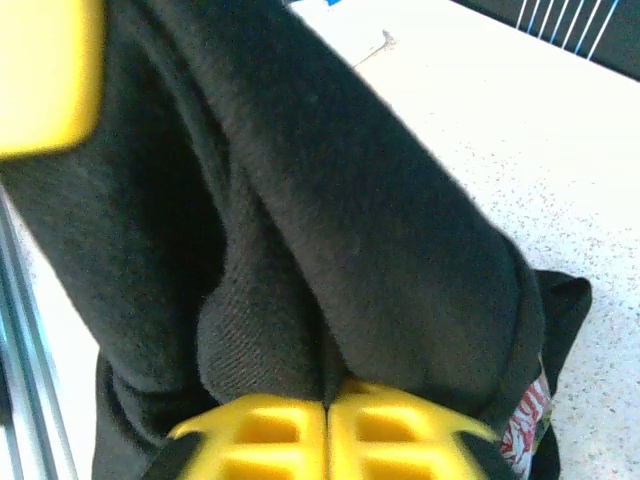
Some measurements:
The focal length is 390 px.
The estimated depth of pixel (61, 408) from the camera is 13.8in.
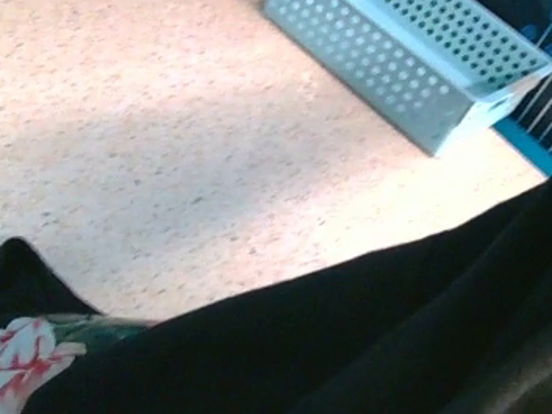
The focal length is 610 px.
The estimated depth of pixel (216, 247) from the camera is 17.9in.
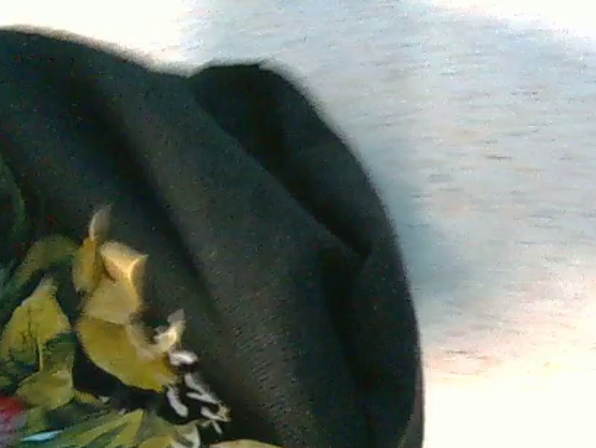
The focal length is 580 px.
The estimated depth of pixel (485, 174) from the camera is 10.0in.
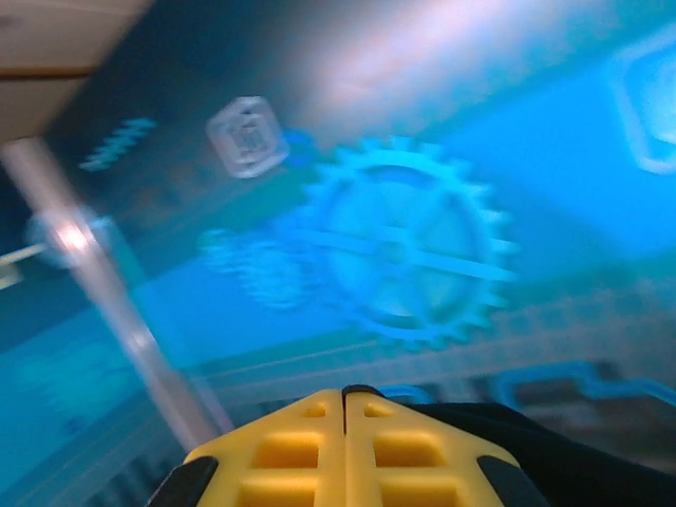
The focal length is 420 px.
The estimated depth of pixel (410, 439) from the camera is 2.8in.
